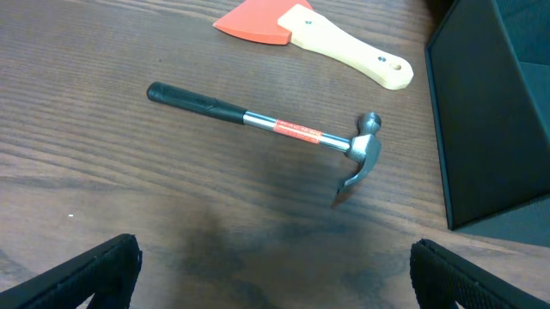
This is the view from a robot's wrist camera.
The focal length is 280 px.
**Would the hammer at (362, 148) remain out ahead of the end effector after it moves 20 centimetres forward? True or false?**
False

**is the hammer at (362, 148) on the gripper's right side
True or false?**
True

